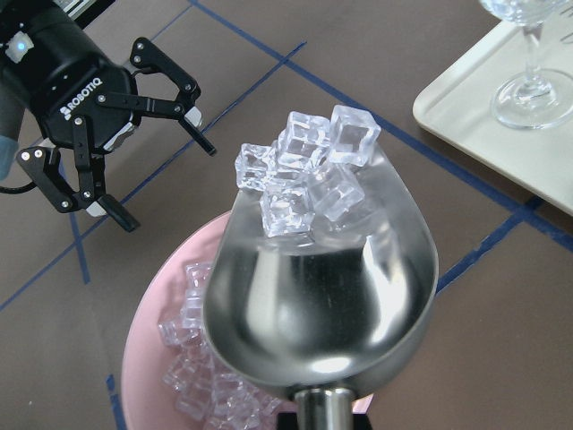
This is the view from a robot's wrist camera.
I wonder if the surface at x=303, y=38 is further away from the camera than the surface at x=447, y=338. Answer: Yes
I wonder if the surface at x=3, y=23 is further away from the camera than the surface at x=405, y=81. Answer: No
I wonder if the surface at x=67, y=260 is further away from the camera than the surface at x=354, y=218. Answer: Yes
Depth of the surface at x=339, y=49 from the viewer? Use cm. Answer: 55.5cm
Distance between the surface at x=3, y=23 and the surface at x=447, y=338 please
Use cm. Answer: 40.7cm
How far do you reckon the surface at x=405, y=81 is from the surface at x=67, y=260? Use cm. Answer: 51.3cm
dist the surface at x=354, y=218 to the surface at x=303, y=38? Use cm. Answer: 51.9cm
